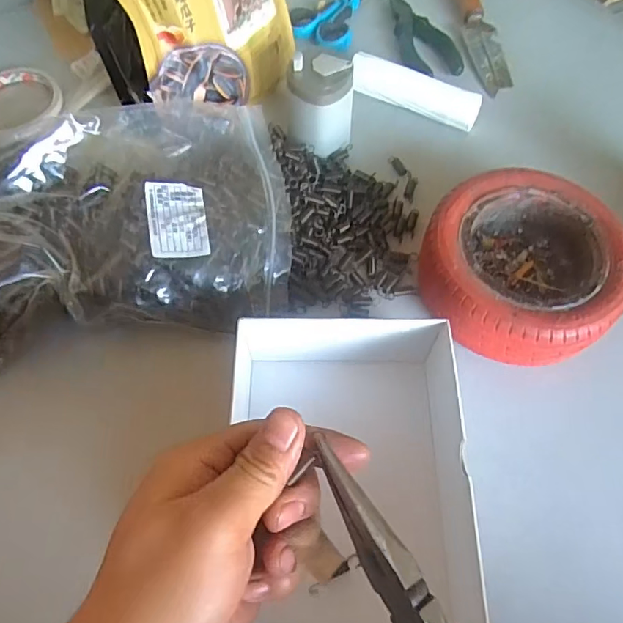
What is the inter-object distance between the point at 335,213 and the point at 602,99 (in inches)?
12.27

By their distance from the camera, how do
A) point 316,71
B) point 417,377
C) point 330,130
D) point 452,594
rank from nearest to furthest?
point 452,594 → point 417,377 → point 316,71 → point 330,130

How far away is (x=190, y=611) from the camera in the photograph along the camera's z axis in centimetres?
17.7

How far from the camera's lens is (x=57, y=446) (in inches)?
14.39

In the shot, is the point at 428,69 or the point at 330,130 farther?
the point at 428,69

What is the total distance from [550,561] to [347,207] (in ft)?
0.983

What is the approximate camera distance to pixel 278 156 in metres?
0.429

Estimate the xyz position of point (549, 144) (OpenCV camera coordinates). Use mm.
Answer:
(227, -159, 490)

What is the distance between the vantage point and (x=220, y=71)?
1.437ft

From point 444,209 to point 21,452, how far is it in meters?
0.350

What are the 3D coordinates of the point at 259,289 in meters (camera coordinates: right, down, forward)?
(-0.039, -0.017, 0.387)

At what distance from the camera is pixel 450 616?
30.6cm

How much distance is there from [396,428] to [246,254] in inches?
6.49

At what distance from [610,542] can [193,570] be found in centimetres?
28.6

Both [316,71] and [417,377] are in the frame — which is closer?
[417,377]

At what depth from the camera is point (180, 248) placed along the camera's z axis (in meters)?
0.362

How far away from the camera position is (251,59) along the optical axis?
1.497 ft

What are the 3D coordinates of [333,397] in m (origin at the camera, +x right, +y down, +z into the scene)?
(0.017, 0.063, 0.375)

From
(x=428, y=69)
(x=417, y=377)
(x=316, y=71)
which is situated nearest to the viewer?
(x=417, y=377)

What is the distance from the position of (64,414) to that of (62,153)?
0.612ft

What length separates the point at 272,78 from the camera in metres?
0.488

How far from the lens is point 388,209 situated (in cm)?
44.7

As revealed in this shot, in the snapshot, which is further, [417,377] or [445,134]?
[445,134]
